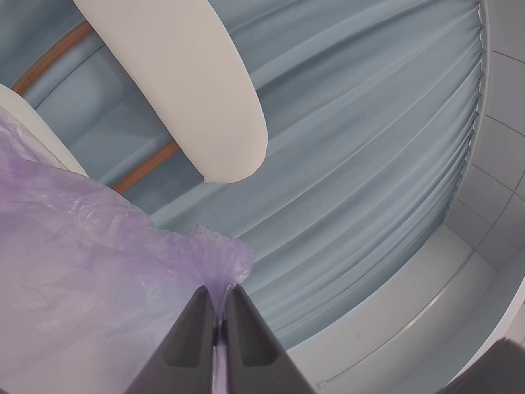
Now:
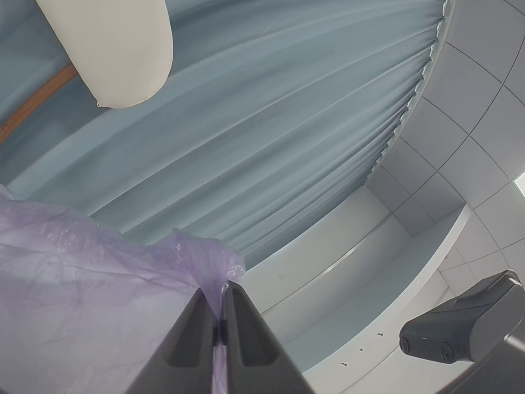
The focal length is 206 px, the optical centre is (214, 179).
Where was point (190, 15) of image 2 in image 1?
[270, 84]
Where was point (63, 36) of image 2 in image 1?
[166, 116]
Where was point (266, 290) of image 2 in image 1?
[342, 350]
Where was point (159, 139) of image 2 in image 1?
[247, 202]
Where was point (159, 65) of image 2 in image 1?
[258, 141]
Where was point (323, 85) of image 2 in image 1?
[393, 130]
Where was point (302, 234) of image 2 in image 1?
[381, 286]
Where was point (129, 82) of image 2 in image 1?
[234, 158]
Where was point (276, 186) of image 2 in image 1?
[356, 237]
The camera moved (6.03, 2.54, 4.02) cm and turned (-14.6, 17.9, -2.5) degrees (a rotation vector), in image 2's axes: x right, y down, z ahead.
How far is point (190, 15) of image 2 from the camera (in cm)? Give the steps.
Same point in image 1: (270, 84)
Lens distortion: too large to triangulate
Depth by eye ≈ 38.7 cm
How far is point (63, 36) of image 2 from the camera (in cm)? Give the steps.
Same point in image 1: (166, 116)
Lens distortion: too large to triangulate
Depth by eye ≈ 24.7 cm
